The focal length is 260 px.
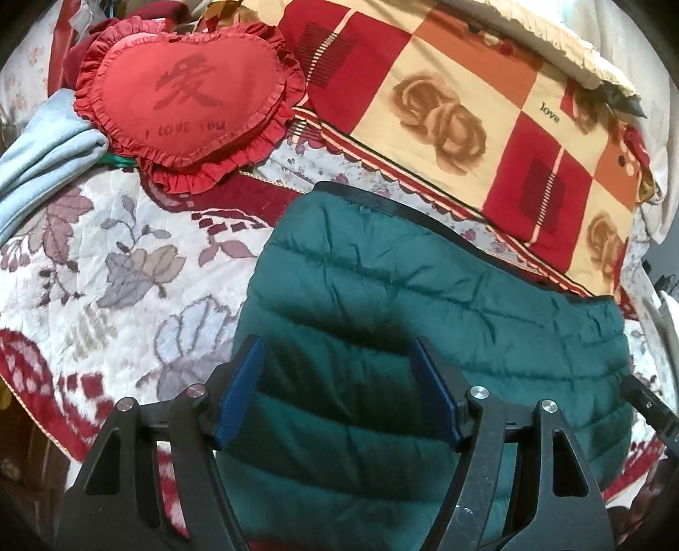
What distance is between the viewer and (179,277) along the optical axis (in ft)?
0.862

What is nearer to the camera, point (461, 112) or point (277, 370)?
point (277, 370)

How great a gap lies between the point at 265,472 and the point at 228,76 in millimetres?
513

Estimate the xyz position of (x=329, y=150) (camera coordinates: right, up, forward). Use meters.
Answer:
(-0.011, 0.220, 0.415)

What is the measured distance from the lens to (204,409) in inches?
2.61

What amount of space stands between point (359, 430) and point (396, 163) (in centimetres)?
41.2

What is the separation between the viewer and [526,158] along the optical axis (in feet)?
1.254

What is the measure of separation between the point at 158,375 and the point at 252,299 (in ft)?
0.418

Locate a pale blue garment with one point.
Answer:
[38, 157]

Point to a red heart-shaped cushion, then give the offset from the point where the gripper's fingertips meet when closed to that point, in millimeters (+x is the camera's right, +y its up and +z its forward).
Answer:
(187, 97), offset (-235, 320, 161)

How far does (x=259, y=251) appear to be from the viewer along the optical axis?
1.035 feet

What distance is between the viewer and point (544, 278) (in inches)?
17.13

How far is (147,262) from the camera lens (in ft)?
0.888

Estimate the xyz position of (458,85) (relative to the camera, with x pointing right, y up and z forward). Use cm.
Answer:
(22.8, 36.1, 35.2)

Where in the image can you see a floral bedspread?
(106, 254)

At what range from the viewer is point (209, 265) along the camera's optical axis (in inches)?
11.25

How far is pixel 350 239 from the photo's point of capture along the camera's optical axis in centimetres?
16.2

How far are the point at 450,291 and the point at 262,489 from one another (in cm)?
16.2

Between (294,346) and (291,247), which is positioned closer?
(294,346)

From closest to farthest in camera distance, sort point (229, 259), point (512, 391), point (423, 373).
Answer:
1. point (423, 373)
2. point (512, 391)
3. point (229, 259)

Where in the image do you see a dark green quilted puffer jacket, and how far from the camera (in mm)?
(425, 305), 152 mm
